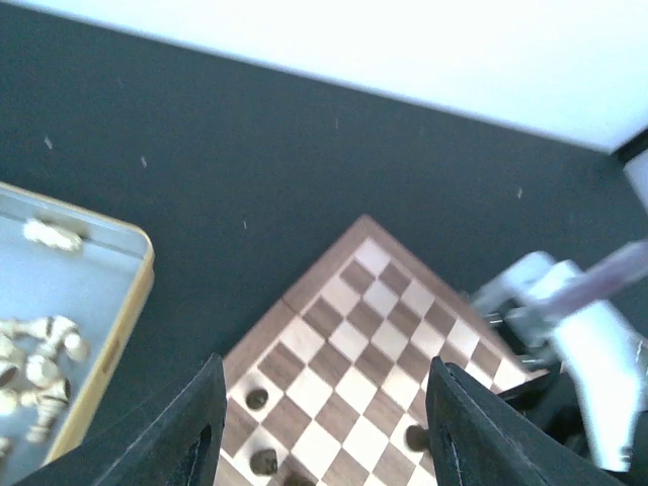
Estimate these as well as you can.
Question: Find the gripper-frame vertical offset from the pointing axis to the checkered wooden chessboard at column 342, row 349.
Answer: down 6.4 inches

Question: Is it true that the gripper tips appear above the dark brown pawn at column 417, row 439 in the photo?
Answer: yep

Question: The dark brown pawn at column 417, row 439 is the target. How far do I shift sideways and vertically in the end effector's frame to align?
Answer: right 3.0 inches, down 8.7 inches

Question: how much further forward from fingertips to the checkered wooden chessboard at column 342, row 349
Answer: about 8.1 inches

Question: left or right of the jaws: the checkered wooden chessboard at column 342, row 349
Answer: right

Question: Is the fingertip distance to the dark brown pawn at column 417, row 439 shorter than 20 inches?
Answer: yep

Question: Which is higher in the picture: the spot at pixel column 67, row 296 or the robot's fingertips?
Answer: the spot at pixel column 67, row 296

